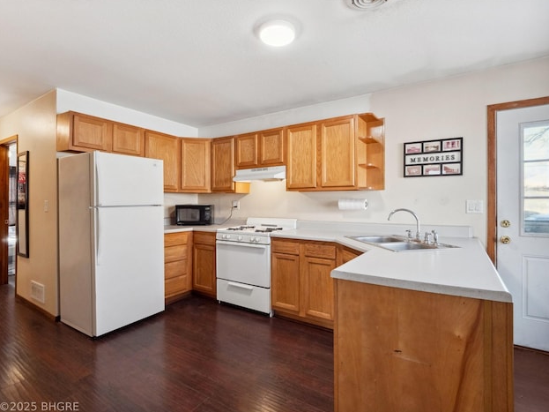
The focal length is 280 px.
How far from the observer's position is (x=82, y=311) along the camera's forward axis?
2.52 meters

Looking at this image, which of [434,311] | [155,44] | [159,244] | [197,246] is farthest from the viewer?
[197,246]

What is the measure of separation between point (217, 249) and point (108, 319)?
1.23 meters

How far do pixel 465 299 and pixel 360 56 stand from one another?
192cm

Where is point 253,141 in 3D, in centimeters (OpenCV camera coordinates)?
(-26, -80, 343)

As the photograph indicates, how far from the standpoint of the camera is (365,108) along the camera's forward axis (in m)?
2.96

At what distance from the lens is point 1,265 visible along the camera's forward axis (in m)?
3.91

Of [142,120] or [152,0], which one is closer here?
[152,0]

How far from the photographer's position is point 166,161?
11.8ft

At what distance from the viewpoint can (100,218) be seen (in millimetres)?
2429

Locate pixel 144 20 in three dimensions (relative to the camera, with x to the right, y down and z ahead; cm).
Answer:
(-82, -117, 175)

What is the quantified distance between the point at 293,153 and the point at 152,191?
156cm

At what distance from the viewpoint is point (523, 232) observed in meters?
2.26

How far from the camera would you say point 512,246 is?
7.56ft

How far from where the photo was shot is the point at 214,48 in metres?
2.07

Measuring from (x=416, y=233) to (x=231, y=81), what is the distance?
2.23 metres

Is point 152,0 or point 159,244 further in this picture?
point 159,244

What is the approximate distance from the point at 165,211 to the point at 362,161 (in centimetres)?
273

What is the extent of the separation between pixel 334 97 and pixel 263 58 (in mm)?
1128

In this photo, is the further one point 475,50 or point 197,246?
point 197,246

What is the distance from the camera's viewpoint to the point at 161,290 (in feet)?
9.77

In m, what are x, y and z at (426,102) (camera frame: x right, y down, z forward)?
(1.45, -0.99, 2.64)

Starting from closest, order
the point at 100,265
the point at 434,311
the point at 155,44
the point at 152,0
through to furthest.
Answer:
1. the point at 434,311
2. the point at 152,0
3. the point at 155,44
4. the point at 100,265
